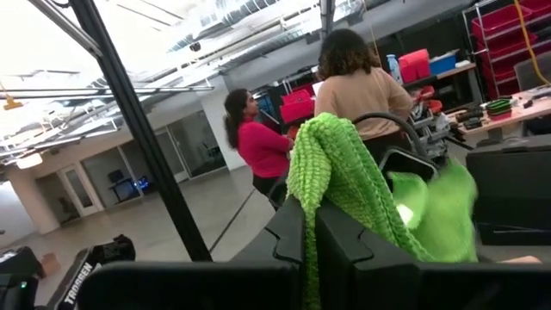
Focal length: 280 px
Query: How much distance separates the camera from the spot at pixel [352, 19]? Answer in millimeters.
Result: 4780 millimeters.
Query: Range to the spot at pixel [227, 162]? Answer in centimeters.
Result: 610.8 centimeters.
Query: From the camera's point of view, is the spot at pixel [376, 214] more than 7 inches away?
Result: Nope.
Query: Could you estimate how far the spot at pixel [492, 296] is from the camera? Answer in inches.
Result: 1.4 inches.
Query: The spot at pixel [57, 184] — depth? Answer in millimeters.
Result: 5429 millimeters.
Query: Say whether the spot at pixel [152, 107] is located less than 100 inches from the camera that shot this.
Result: Nope.
